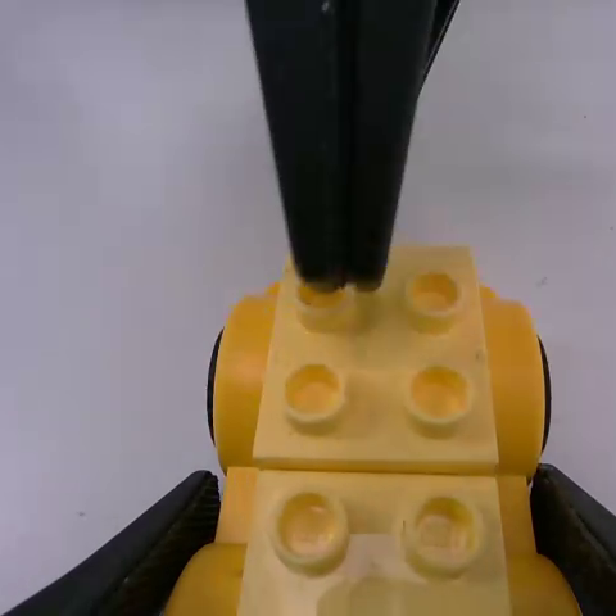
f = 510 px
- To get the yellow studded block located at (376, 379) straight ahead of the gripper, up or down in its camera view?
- up
